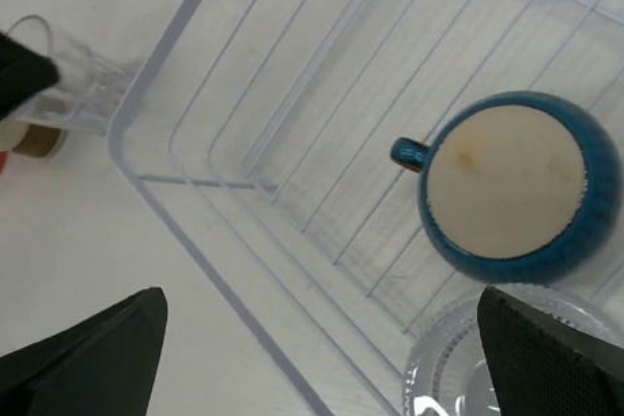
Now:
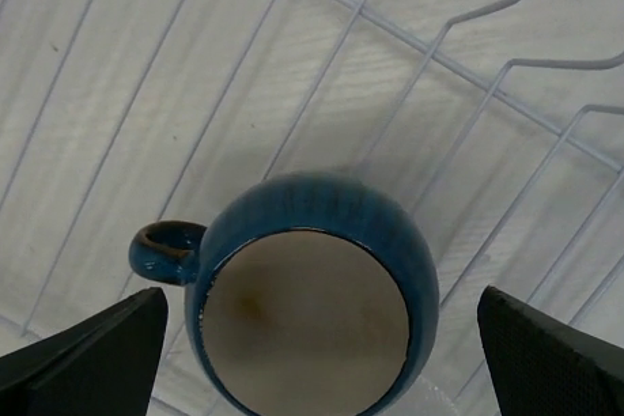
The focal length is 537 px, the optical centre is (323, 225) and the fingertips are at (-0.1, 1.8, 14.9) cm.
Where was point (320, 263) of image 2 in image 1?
[520, 128]
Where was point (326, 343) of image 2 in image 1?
[516, 189]
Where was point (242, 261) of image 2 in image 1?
[465, 127]
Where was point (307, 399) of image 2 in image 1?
[494, 233]
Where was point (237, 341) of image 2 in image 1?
[451, 183]
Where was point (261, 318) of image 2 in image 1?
[471, 168]
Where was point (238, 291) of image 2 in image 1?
[459, 148]
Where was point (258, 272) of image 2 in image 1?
[475, 133]
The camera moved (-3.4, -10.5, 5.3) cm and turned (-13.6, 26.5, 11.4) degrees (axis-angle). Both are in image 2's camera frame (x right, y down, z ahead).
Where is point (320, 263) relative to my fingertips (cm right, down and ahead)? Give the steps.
In image 1: (520, 128)
Lens distortion: small
Without the rotation = (520, 128) rotated by (13.6, -26.5, -11.4) degrees = (232, -19)
Shift in y = -19 - 263 = -282 px
Pixels from centre = -19 - 225 = -244 px
Depth = (focal length × move down - pixels from centre × move ahead) / shift = (537 × (-10.5) - (-244) × 5.3) / (-282) = (-5638.5 - (-1293.2)) / (-282) = -4345.3 / (-282) = 15.4 cm
Right of the camera = (x - centre x) × depth / focal length = (320 - 323) × 15.4 / 537 = -0.1 cm
Down from the camera = (y - centre y) × depth / focal length = (263 - 225) × 15.4 / 537 = 1.1 cm
Offset = (right, down, depth) - fingertips = (-0.1, 1.1, 15.4) - (-0.1, 1.8, 14.9) = (0.0, -0.7, 0.5) cm
Between the fingers? maybe
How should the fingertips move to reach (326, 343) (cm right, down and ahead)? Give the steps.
In image 1: (516, 189)
Lens distortion: small
Without the rotation = (516, 189) rotated by (13.6, -26.5, -11.4) degrees = (239, 47)
Shift in y = 47 - 343 = -296 px
Pixels from centre = 47 - 225 = -178 px
Depth = (focal length × move down - pixels from centre × move ahead) / shift = (537 × (-10.5) - (-178) × 5.3) / (-296) = (-5638.5 - (-943.4)) / (-296) = -4695.1 / (-296) = 15.9 cm
Right of the camera = (x - centre x) × depth / focal length = (326 - 323) × 15.9 / 537 = 0.1 cm
Down from the camera = (y - centre y) × depth / focal length = (343 - 225) × 15.9 / 537 = 3.5 cm
Offset = (right, down, depth) - fingertips = (0.1, 3.5, 15.9) - (-0.1, 1.8, 14.9) = (0.2, 1.7, 1.0) cm
Between the fingers? no
